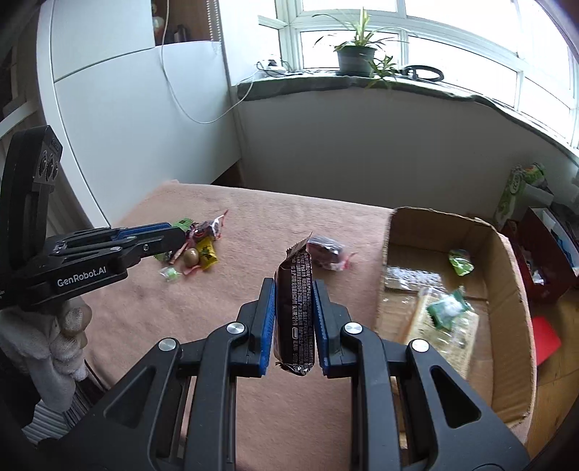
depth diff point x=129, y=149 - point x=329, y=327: 0.347m
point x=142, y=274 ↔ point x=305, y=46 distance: 1.543m
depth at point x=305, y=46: 1.105m
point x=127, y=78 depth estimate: 0.338m
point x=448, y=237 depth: 0.251m
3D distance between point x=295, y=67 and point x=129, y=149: 1.228m
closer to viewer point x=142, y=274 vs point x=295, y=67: point x=142, y=274
